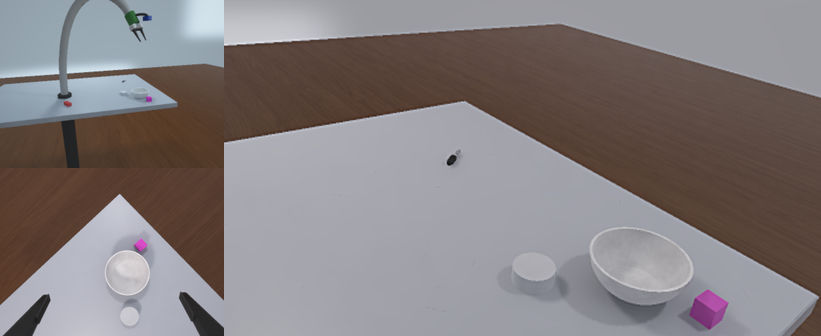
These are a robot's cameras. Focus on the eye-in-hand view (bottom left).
I want to know how far the cube seen at (140,245) is from the cap seen at (129,315). Answer in inches. Format: JSON
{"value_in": 7.3}
Guess how far the bowl seen at (127,272) is from the lens. Answer in inches. Format: JSON
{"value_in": 17.2}
For the log: distance between the bowl seen at (127,272) and the spot at (147,199) (inches)? Format: JSON
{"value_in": 37.2}
Compute the depth of the spot at (61,225) in camera coordinates. Answer in inches. Format: JSON
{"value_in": 49.7}
What's the distance from my viewpoint to the cube seen at (140,245) (inches)? Format: JSON
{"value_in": 16.5}
What's the spatial distance between the spot at (0,216) and the spot at (188,331) (inches)? Format: JSON
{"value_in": 58.6}
Tell which is farther away: the cap seen at (129,315) or the spot at (147,199). Format: JSON
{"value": "spot at (147,199)"}
